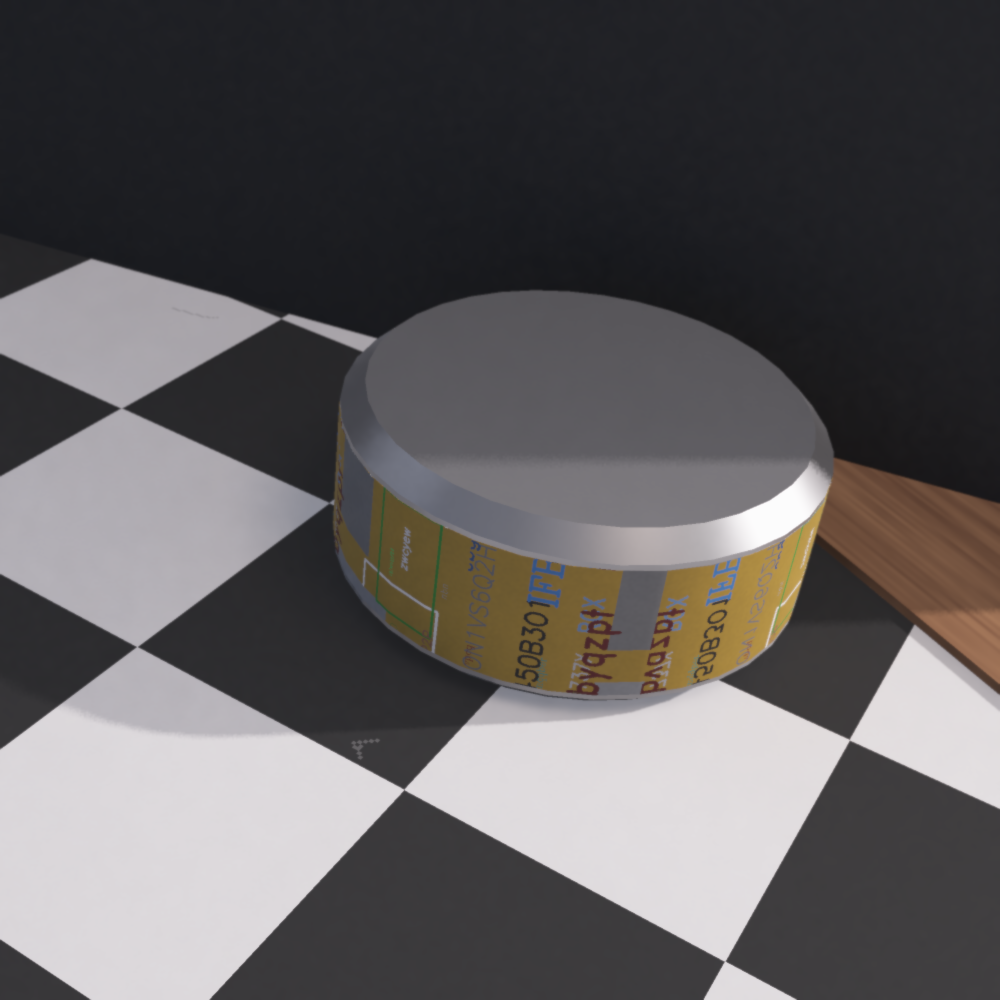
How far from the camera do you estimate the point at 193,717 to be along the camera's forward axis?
0.702 ft

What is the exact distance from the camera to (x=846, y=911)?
19.7 centimetres

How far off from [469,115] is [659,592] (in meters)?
0.121

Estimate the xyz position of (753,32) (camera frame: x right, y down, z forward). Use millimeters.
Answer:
(46, -85, 255)

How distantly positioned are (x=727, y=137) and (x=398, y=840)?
0.485ft

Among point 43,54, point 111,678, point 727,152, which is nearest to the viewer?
point 111,678

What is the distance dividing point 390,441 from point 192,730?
5.4 centimetres

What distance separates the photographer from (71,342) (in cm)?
30.2

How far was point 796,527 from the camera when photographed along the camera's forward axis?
0.721 ft

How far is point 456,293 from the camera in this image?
30.5cm

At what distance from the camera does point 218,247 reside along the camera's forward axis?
0.321 meters

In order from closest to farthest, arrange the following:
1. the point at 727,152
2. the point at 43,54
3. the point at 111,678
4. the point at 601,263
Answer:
the point at 111,678, the point at 727,152, the point at 601,263, the point at 43,54

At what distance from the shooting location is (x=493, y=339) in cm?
25.0

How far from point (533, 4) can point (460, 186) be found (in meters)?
0.041

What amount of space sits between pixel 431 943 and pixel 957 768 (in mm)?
92

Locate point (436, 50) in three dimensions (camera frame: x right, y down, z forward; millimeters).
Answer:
(-13, -90, 278)

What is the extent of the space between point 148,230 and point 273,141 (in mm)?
43

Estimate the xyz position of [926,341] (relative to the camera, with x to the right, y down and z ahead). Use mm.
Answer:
(84, -31, 274)

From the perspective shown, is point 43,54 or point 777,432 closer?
point 777,432

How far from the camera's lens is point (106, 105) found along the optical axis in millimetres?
311

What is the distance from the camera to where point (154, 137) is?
0.311m

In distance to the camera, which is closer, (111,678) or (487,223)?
(111,678)
